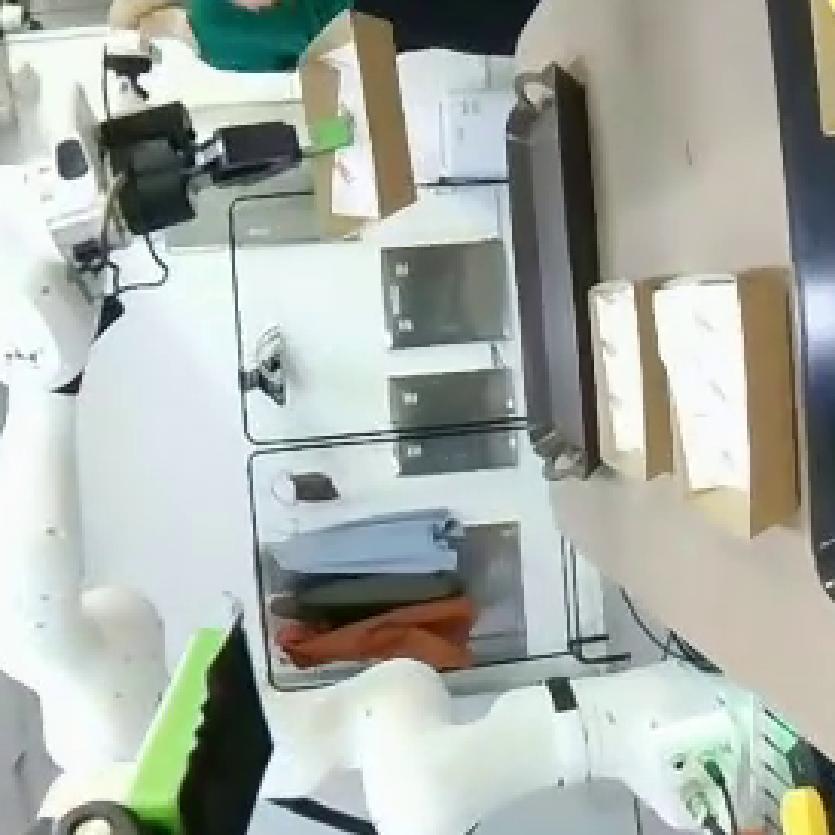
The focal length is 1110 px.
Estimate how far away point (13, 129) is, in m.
4.110
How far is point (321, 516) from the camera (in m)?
4.272
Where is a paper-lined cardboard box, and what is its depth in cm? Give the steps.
Pixel: (348, 68)
Opposite edges: (338, 17), (369, 219)
Size in pixels = √((369 - 338)² + (219 - 17)²) = 204 px
Physical size ≈ 14.2 cm
Depth = focal length × physical size / size in pixels = 1110 × 14.2 / 204 = 77.3 cm
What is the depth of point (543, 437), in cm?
118.8
